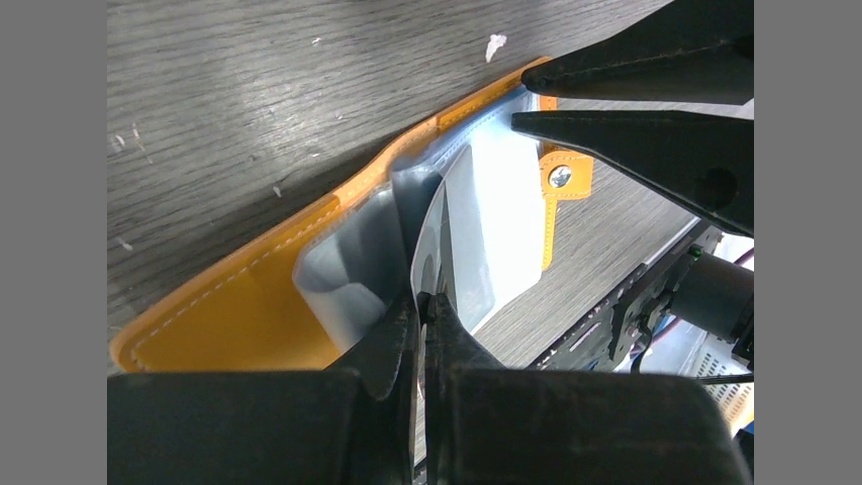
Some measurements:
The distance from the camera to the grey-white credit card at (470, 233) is 15.8cm.
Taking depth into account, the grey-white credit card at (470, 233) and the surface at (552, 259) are 8.7cm apart.
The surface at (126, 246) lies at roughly 9.1cm from the camera.
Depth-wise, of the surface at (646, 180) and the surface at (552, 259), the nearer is the surface at (646, 180).
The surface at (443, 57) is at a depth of 12.7cm.
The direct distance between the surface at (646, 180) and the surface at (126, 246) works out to 11.4cm.
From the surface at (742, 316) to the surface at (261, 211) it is 37.5cm.
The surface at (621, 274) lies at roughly 32.0cm from the camera.
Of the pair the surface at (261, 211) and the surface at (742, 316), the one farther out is the surface at (742, 316).
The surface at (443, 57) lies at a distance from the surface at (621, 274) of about 24.9cm.
